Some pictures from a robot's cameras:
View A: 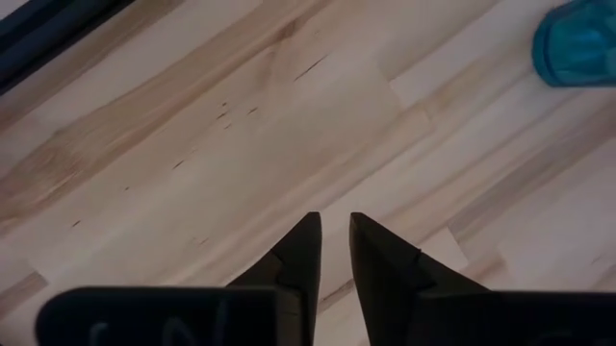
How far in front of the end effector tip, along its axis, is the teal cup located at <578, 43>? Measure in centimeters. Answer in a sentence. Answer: Along the gripper's pointing direction, the teal cup located at <578, 43> lies ahead of the fingertips by 12.9 centimetres.
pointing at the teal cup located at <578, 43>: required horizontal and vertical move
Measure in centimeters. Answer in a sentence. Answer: In its own frame, the gripper should go toward the teal cup located at <578, 43> by 16.9 centimetres right and 6.8 centimetres up.
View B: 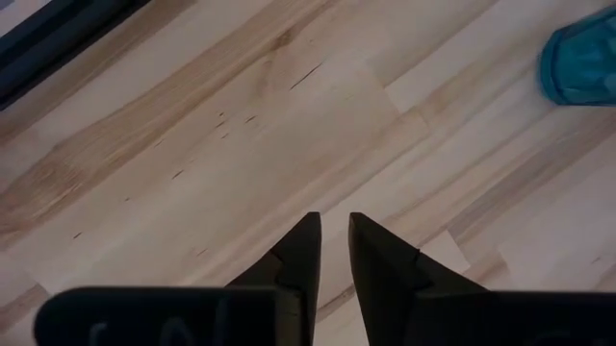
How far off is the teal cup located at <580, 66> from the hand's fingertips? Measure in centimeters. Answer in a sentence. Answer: The teal cup located at <580, 66> lies roughly 21.8 centimetres from the fingertips.
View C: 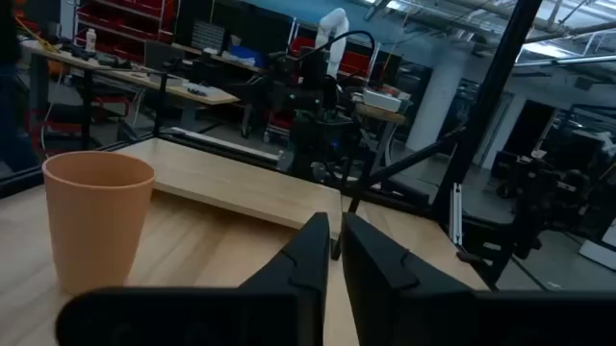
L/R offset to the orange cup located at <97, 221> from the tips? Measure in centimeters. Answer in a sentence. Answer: The left/right gap between the gripper fingers and the orange cup located at <97, 221> measures 19.0 centimetres left.
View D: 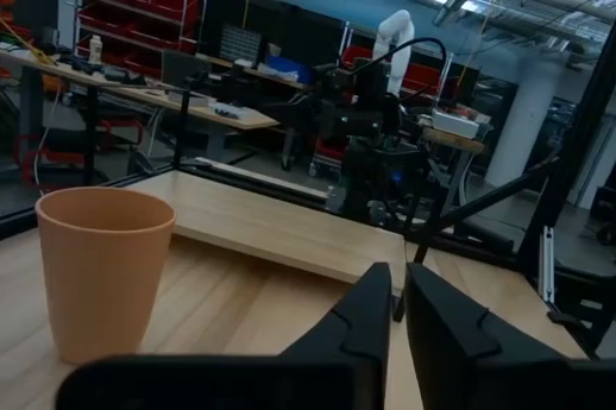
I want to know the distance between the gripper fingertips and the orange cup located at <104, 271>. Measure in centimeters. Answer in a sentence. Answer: Measured from the fingertips, the orange cup located at <104, 271> is 24.2 centimetres away.
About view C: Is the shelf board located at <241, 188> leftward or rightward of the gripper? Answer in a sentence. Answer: To grasp the shelf board located at <241, 188>, the jaws have to slide left.
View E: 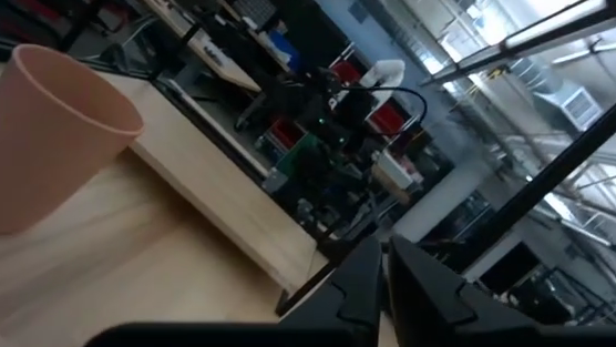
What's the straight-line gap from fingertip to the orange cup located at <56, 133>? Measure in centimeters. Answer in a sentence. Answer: Distance from the claw tips to the orange cup located at <56, 133> is estimated at 24.3 centimetres.
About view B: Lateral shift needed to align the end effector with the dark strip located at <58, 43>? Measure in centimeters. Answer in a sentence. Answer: Centering the tool tip on the dark strip located at <58, 43> calls for a sideways translation of 15.4 centimetres left.
